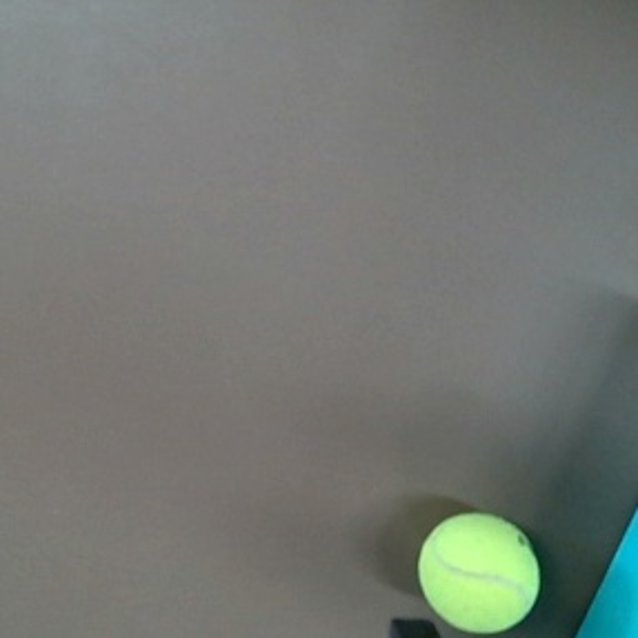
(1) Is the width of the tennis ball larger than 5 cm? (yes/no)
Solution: yes
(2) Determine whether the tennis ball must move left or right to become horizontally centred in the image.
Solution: left
